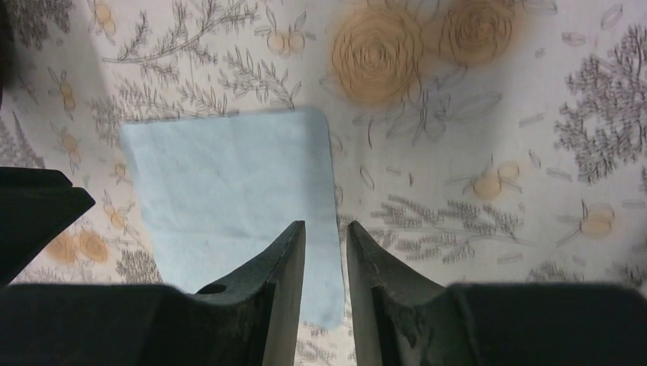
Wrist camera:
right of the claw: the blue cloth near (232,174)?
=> Nope
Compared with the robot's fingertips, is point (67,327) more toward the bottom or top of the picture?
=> Bottom
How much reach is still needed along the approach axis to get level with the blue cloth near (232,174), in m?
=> 0.046
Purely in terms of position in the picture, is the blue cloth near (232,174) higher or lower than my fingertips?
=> Higher
